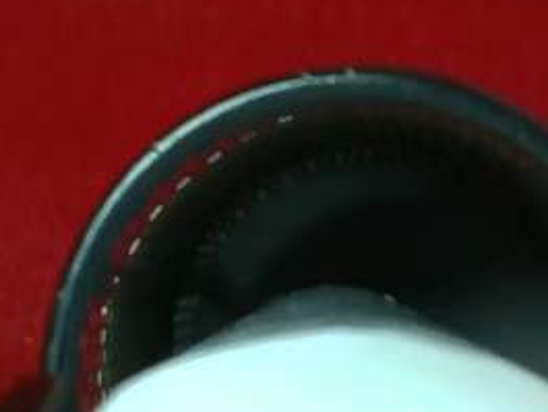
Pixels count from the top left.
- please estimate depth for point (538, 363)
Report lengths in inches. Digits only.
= 10.0
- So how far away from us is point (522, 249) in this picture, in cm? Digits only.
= 25.5
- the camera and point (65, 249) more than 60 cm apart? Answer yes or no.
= No
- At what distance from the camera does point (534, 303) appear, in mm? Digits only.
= 254
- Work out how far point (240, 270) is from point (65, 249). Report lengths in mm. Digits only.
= 42
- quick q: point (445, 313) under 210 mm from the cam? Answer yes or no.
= No
